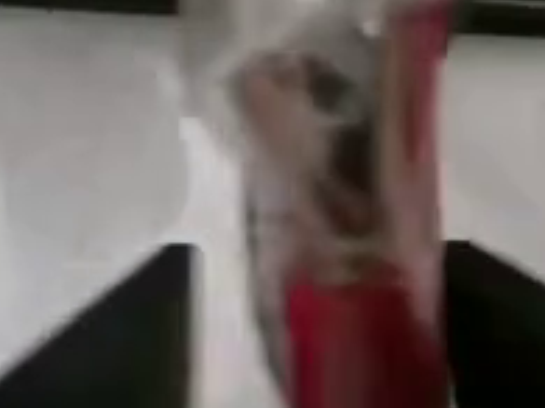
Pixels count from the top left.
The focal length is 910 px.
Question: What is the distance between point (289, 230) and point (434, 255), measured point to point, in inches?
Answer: 0.6 inches.

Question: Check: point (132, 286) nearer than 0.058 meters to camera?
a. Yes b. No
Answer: b

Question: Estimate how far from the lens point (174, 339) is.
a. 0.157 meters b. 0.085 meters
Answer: b

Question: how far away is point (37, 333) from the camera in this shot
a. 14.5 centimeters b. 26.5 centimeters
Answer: b

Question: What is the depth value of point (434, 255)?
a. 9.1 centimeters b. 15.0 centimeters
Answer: a

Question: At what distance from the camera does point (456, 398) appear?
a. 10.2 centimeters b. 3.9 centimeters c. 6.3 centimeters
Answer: a

